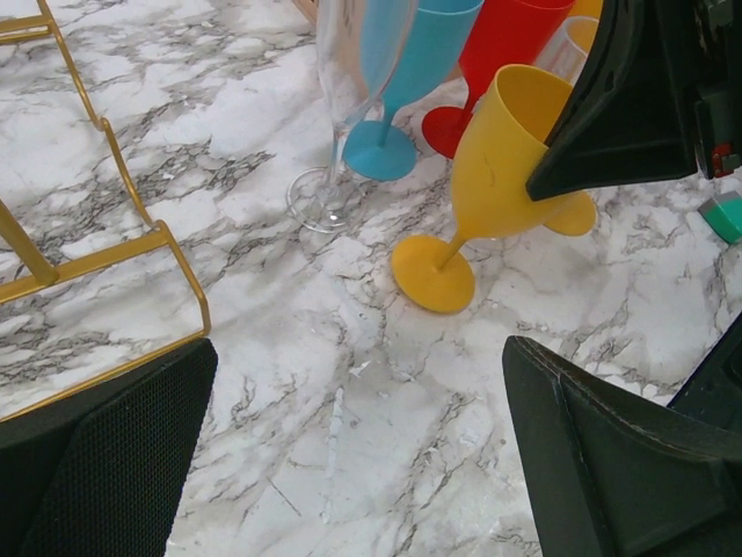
In which direction and by how much should the end effector translate sideways to align with the blue plastic goblet near (379, 151)?
=> 0.007 meters to the right
i need the depth for the blue plastic goblet near (379, 151)
=> 0.471 meters
If the hand keeps moving straight where it points, how far until the fingertips are level with the red cup near (516, 26)?
=> 0.297 meters
gripper to the red cup near (516, 26): go left or go right?
=> right
side-to-side offset of the yellow plastic goblet near (502, 147) from fingertips
=> 0.075 meters to the right
